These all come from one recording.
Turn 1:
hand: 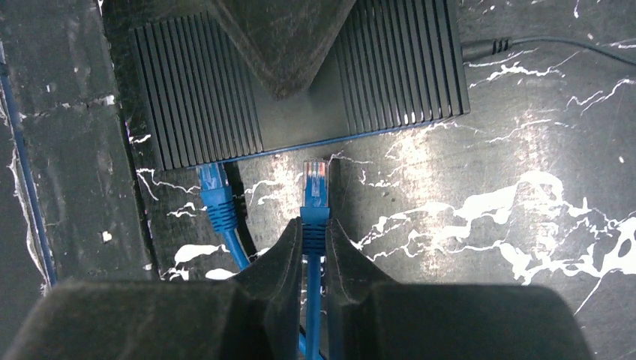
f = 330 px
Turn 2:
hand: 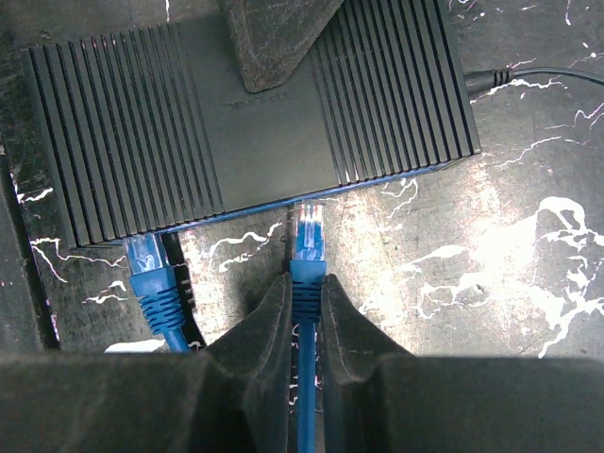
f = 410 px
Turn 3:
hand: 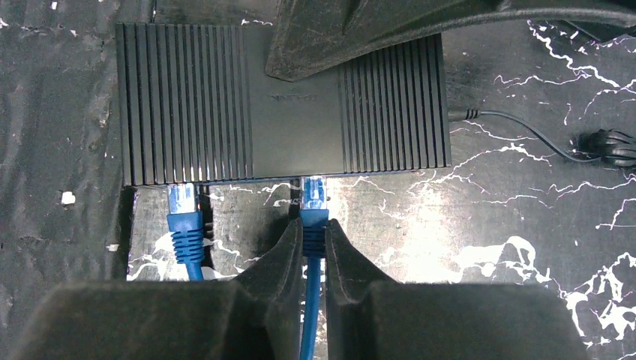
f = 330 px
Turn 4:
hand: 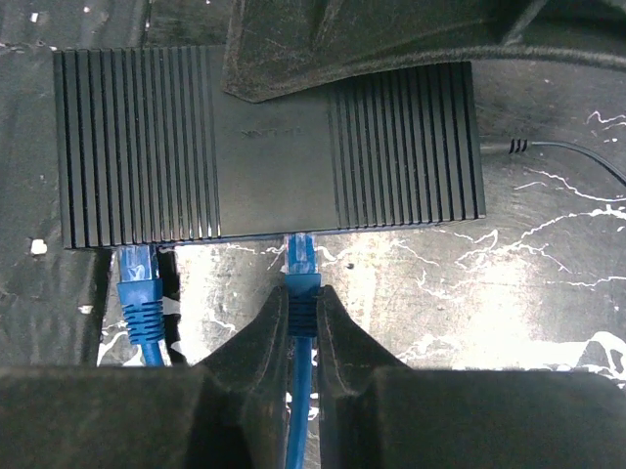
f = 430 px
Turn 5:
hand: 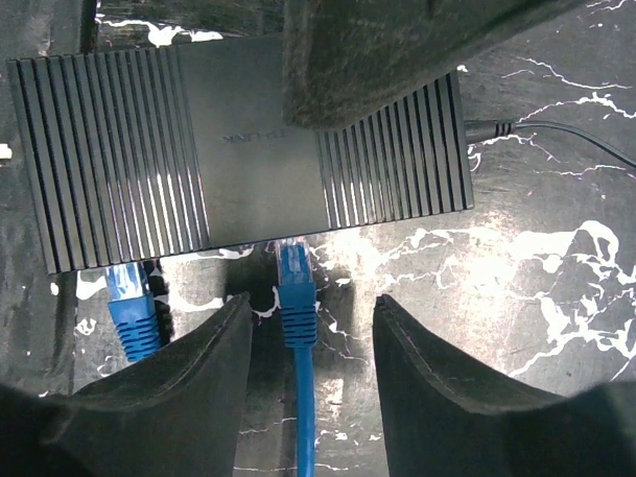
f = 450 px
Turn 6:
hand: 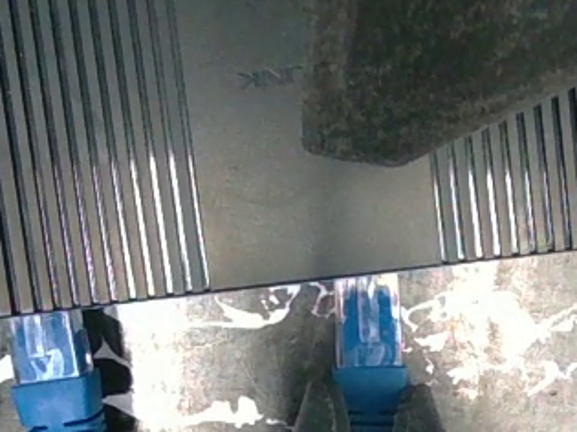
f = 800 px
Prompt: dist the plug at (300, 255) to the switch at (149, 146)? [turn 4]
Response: 61 millimetres.

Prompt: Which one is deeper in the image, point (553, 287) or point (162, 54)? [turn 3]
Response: Point (553, 287).

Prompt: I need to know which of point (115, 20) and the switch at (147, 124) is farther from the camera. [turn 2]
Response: Point (115, 20).

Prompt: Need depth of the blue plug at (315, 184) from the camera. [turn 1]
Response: 147 millimetres.

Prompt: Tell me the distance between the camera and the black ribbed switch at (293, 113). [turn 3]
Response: 137 millimetres.

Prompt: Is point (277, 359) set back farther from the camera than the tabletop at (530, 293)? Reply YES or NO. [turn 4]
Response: NO.

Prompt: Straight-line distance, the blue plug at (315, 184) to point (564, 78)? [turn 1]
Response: 128 millimetres.

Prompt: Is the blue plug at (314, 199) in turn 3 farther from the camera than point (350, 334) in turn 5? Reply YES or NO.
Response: NO.

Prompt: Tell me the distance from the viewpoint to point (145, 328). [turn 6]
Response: 159 millimetres.

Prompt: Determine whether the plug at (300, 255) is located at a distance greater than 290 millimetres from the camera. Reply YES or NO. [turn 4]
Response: NO.

